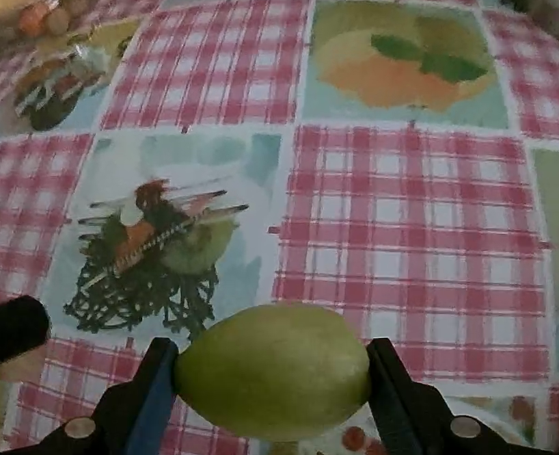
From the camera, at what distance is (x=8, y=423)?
0.526ft

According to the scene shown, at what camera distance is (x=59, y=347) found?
0.578 ft

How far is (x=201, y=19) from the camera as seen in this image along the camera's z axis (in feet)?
0.873

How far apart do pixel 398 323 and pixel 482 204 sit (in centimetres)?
6.9

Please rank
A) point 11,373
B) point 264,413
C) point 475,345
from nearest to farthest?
point 264,413
point 475,345
point 11,373

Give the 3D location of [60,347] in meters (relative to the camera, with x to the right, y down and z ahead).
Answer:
(-0.105, 0.057, 0.176)

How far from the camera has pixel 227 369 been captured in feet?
0.310

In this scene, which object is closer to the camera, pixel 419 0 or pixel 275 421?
pixel 275 421

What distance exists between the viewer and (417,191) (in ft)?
0.604

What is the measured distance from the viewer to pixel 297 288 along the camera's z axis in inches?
6.80

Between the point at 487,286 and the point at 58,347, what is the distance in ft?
0.648

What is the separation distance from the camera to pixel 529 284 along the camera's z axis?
15.7 centimetres

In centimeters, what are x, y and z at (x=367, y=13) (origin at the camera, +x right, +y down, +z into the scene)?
(5.8, -13.9, 24.4)

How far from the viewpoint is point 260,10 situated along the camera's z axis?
10.26 inches

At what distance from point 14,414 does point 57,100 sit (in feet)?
0.674

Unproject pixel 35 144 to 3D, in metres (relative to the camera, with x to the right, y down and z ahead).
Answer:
(-0.160, -0.056, 0.240)

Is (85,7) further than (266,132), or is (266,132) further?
(85,7)

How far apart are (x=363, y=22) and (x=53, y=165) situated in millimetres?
213

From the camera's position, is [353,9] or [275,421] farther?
[353,9]

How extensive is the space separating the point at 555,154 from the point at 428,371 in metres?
0.130

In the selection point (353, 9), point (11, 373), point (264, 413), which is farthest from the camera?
point (353, 9)

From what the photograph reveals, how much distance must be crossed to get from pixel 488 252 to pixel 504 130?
0.072 m

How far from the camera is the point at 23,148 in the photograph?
0.790 feet
